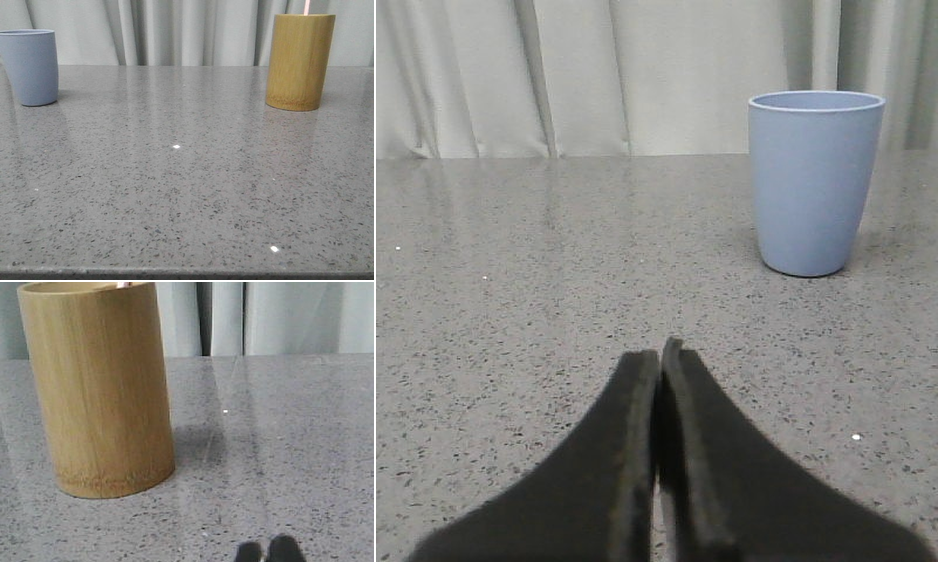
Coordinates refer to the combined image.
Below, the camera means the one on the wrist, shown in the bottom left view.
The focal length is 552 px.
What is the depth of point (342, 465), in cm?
38.6
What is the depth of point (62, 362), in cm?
31.4
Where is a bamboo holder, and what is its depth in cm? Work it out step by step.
Location: (100, 388)
Edge pixels: (38, 393), (165, 378)
Size in the image = sqrt((165 - 38)^2 + (393 - 378)^2) = 128 px
Actual size ≈ 7.5 cm
Distance from the camera = focal length * actual size / size in the image = 552 * 7.5 / 128 = 32.3 cm
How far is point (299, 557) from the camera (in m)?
0.103
